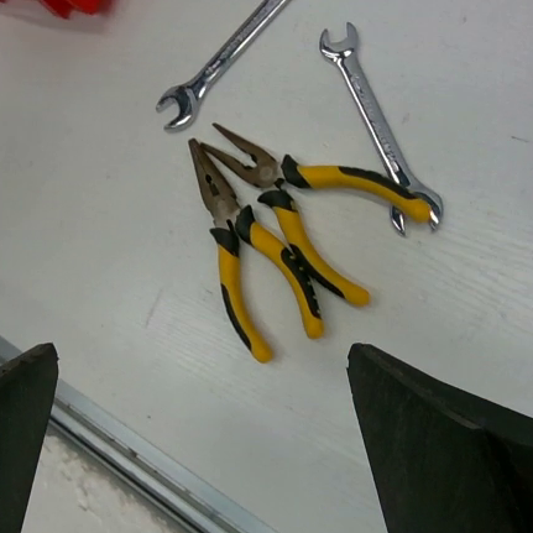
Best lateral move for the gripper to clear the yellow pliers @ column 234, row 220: left.
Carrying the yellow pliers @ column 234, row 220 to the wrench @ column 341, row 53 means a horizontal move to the right in the frame.
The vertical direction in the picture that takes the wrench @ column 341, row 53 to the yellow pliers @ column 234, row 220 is down.
